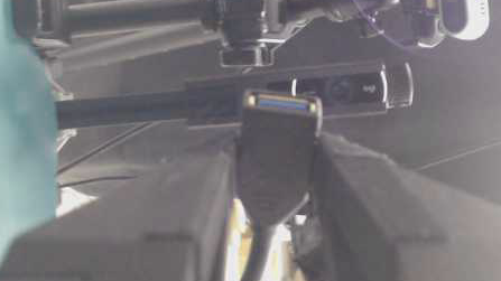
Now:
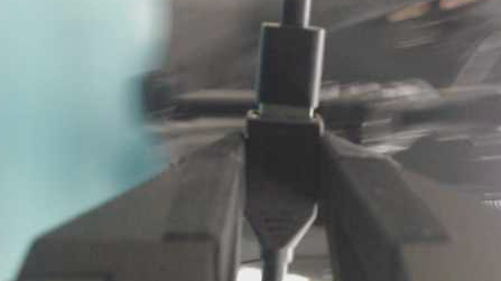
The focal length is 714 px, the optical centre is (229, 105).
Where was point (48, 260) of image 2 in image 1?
on the gripper
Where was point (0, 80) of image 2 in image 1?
out of view
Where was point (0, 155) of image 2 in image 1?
out of view
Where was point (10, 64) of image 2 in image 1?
out of view
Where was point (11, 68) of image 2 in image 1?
out of view
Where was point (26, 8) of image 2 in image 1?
out of view
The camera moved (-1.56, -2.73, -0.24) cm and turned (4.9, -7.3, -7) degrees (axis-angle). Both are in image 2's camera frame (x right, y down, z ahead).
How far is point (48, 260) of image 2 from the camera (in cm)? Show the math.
In image 1: it moves with the camera, so can't triangulate
Depth ≈ 8.0 cm
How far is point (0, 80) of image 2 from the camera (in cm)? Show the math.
In image 1: out of view, so can't triangulate
Depth ≈ 34.7 cm
